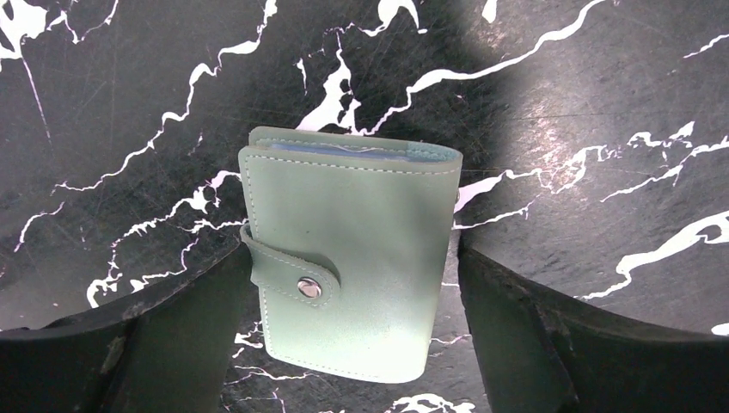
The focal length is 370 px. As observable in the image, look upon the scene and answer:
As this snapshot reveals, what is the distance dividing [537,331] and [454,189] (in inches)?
1.92

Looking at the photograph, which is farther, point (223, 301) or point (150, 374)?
point (223, 301)

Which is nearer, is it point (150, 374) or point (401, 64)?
point (150, 374)

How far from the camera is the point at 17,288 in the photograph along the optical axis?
208 millimetres

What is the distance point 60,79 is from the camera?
5.62 inches

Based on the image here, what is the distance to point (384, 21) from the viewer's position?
0.377 feet

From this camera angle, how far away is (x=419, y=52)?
11.8 cm

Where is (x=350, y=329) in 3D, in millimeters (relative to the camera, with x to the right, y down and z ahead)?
(-3, 47, 147)

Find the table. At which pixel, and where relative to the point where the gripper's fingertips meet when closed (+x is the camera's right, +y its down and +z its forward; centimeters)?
(602, 129), offset (8.2, -4.4, -2.9)

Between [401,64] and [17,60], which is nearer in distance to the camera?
[401,64]

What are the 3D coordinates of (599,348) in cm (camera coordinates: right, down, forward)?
(4.1, 2.3, 6.2)

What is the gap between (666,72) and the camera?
110 mm

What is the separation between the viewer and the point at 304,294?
0.141 meters

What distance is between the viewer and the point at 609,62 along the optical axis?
0.111 m

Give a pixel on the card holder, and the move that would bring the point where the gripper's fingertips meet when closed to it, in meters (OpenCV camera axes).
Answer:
(357, 216), offset (0.002, -0.016, -0.027)

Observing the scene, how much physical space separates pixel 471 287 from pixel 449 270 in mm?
25

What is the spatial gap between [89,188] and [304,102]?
0.366 ft

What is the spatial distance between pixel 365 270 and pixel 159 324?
0.070m

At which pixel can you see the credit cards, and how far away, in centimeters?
(344, 151), 12.2 centimeters

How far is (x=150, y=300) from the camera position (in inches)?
3.50
